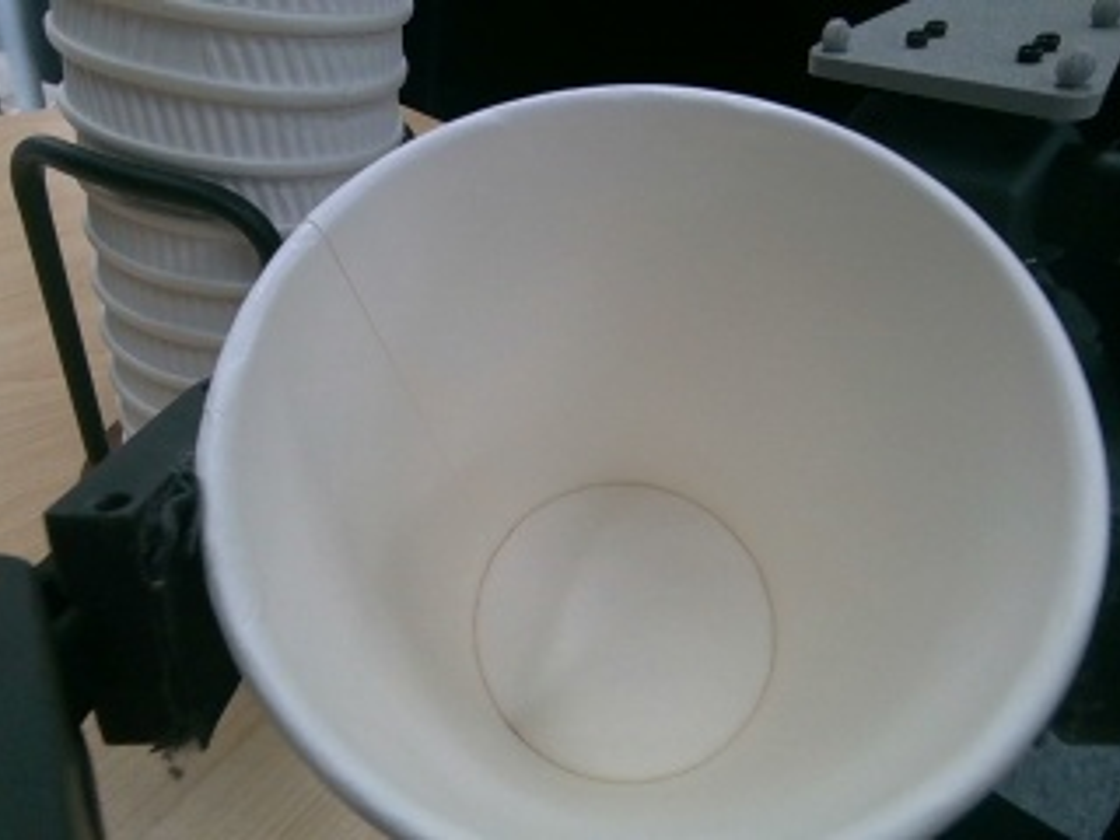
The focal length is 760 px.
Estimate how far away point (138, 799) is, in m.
0.18
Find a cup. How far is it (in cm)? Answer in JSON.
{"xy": [628, 526], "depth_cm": 14.5}
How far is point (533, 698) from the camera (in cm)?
13.0
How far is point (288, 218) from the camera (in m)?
0.17
